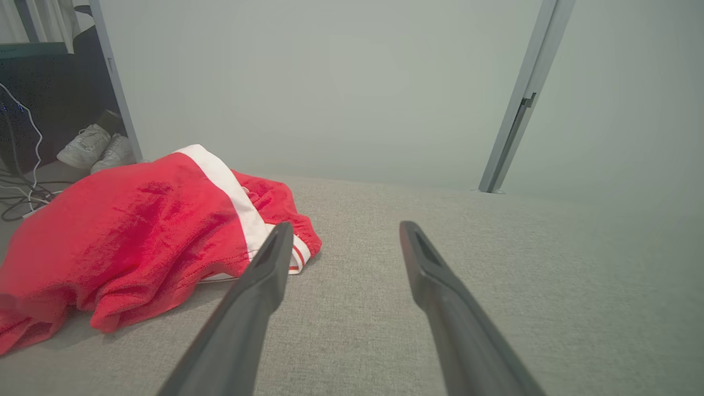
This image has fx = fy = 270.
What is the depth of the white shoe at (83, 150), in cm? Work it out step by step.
Real span: about 20.9 cm
Opposite edges: (69, 165), (104, 129)
Apparent span = sqrt((104 - 69)^2 + (165 - 129)^2) = 50 px
Distance = focal length * real span / apparent span = 270 * 20.9 / 50 = 112.9 cm
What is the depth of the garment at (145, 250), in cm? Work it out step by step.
Real span: about 12.7 cm
Opposite edges: (119, 167), (164, 311)
Apparent span = sqrt((164 - 119)^2 + (311 - 167)^2) = 151 px
Distance = focal length * real span / apparent span = 270 * 12.7 / 151 = 22.7 cm
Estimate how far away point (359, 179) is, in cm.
76.5
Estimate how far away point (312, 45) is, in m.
0.600
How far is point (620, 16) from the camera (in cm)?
53.4
